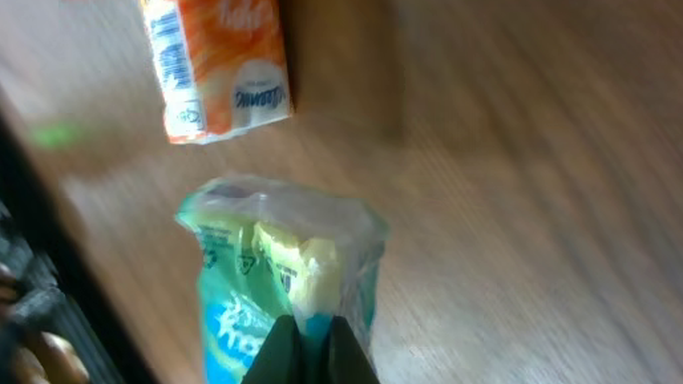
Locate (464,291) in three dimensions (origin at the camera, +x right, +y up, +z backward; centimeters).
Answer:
(4.8, -4.0, -17.6)

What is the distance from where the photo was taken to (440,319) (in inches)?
7.30

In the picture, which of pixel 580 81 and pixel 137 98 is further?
pixel 137 98

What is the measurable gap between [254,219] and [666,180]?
121 millimetres

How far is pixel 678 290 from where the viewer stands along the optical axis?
0.14 meters

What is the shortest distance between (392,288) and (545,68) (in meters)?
0.11

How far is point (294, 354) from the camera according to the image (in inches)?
3.03

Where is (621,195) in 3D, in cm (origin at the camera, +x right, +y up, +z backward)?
(8.7, -0.1, -14.0)

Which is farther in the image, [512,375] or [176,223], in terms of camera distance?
[176,223]

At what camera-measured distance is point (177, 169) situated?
239 mm

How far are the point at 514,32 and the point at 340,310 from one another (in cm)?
10.5

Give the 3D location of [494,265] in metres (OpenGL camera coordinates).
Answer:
(0.057, -0.027, -0.167)

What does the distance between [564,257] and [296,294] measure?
105 mm

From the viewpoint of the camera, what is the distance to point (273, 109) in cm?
17.5

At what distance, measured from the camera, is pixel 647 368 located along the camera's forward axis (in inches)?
5.99

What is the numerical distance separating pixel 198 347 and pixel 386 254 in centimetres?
16.7

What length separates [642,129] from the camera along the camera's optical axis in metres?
0.13

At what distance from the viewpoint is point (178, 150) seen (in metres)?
0.23

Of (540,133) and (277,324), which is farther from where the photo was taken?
(540,133)

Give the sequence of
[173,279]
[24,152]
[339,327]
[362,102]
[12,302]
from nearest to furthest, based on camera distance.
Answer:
[339,327], [362,102], [173,279], [24,152], [12,302]

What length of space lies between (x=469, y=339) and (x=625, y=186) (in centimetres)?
8.3

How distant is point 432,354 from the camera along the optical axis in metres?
0.19

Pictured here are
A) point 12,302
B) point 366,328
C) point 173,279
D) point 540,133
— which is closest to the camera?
point 366,328
